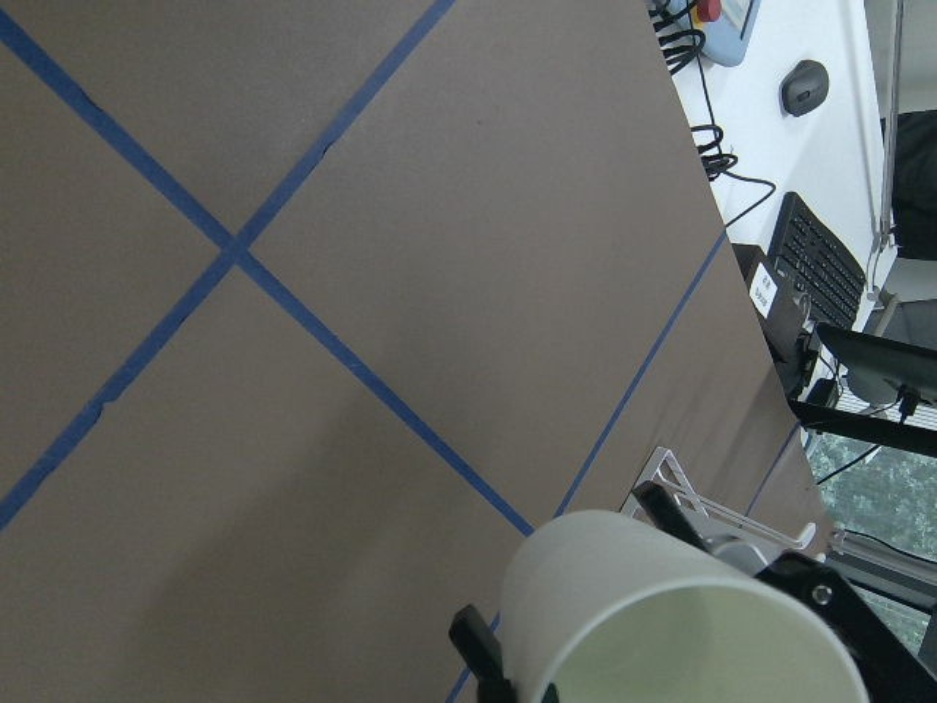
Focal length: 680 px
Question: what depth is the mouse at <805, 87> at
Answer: 99.4 cm

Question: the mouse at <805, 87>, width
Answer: 9.0 cm

